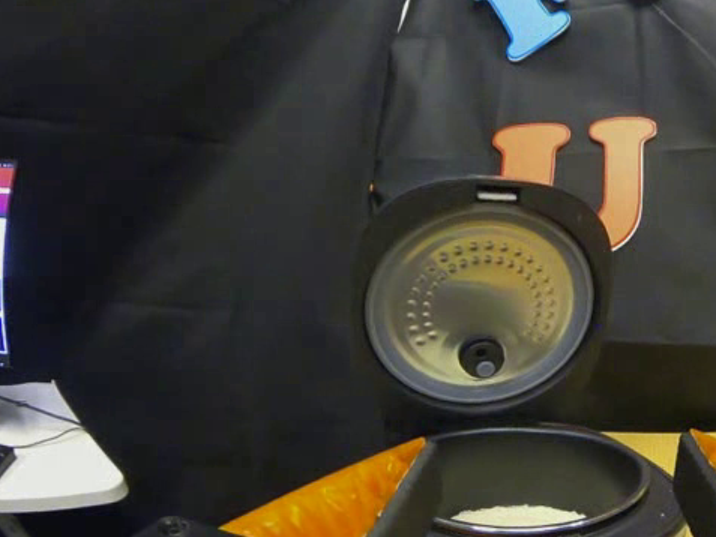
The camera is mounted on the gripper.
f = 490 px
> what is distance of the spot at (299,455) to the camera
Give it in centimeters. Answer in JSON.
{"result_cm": 93.6}
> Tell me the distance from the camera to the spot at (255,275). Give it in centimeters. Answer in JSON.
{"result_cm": 93.6}
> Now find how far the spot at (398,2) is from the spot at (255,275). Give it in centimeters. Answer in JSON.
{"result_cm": 83.8}
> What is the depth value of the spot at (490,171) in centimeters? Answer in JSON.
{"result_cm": 90.2}
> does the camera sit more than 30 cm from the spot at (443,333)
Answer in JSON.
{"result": true}
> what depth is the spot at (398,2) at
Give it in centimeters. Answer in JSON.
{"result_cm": 107.2}
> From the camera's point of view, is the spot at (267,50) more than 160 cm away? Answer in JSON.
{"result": false}
